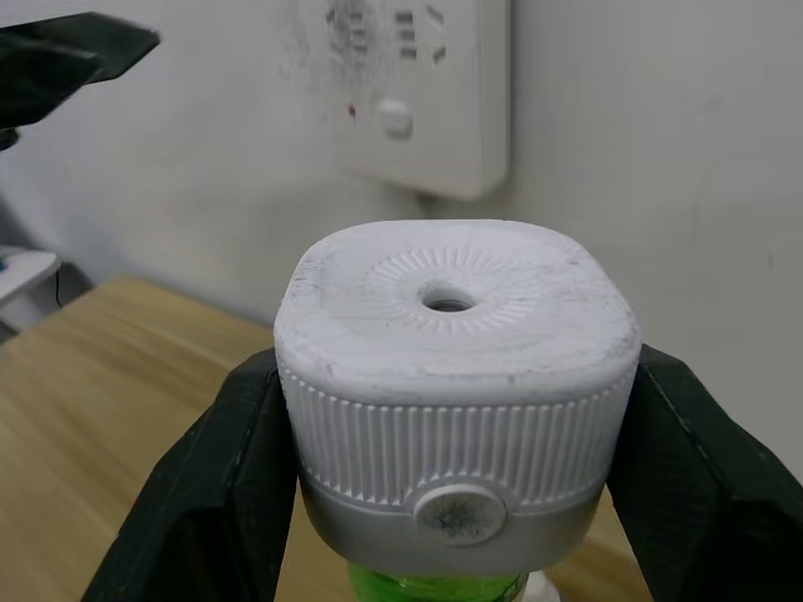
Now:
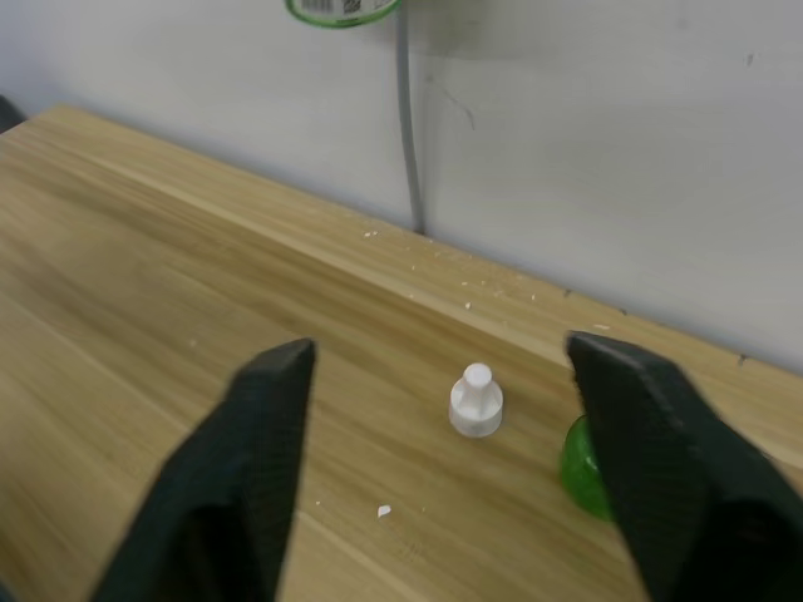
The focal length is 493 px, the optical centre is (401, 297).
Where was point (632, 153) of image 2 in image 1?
[668, 335]
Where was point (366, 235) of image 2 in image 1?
hidden
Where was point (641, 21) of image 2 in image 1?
[658, 226]
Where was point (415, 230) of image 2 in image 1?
hidden
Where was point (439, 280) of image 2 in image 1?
hidden
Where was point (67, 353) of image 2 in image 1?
[107, 541]
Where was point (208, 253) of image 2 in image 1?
hidden
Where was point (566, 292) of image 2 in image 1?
hidden
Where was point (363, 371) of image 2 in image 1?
hidden
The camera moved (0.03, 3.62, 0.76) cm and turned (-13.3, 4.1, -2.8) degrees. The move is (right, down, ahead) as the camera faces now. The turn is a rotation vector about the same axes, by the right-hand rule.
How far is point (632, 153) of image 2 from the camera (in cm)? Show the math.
Match in image 1: (668, 335)
Lens distortion: small
Without the rotation = (668, 335) rotated by (13.3, -4.1, 2.8) degrees = (626, 232)
Disparity in y = 232 - 153 = 79 px
Pixels from centre = 232 - 297 = -65 px
Depth = (focal length * move down - pixels from centre * move ahead) / disparity = (493 * 3.62 - (-65) * 0.76) / 79 = (1784.66 - (-49.4)) / 79 = 1834.06 / 79 = 23.2 cm
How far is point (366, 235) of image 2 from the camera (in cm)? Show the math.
Match in image 1: hidden, so can't triangulate
Estimated depth ≈ 35.4 cm
